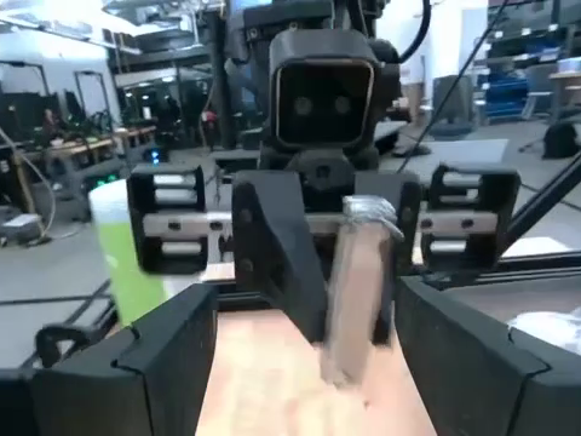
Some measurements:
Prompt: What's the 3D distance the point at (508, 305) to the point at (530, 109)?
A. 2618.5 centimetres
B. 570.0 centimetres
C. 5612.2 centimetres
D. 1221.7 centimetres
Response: B

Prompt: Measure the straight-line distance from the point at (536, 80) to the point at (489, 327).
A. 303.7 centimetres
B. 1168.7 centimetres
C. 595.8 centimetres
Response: C

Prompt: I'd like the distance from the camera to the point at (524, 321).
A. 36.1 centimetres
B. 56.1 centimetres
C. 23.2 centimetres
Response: A

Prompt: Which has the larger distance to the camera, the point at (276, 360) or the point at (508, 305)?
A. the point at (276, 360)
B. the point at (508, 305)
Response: A

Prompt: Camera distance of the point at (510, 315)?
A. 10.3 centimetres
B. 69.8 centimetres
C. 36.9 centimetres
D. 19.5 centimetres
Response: C

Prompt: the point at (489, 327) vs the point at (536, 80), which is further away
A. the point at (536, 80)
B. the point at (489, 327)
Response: A

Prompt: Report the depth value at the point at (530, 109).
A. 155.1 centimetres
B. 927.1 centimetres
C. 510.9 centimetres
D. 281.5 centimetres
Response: C

